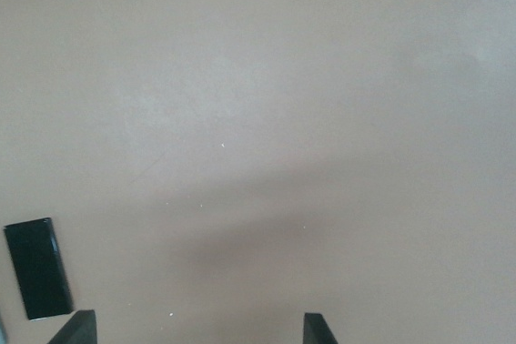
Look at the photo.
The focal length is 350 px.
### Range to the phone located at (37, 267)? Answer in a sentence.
Relative to the camera, the phone located at (37, 267) sits at a depth of 55.2 centimeters.

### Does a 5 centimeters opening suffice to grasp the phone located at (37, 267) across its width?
No.

